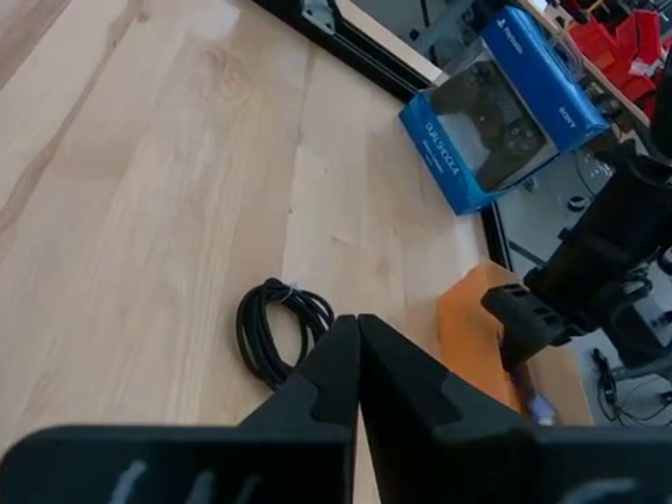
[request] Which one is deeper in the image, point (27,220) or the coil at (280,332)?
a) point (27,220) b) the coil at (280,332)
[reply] b
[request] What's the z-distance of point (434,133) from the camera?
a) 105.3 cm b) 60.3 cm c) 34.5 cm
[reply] b
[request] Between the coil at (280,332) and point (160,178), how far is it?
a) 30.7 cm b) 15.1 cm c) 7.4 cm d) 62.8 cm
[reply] b
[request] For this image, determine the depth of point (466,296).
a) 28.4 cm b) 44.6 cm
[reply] b
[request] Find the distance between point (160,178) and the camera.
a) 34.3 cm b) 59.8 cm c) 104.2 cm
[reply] a
